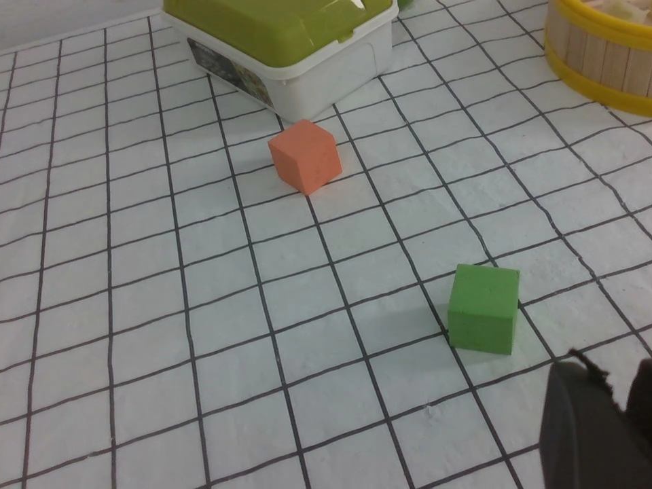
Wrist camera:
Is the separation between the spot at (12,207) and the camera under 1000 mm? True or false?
true
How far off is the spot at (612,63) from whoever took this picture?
444 mm
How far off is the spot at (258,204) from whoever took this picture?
459 mm
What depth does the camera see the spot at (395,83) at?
541 mm
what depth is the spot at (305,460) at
316 mm
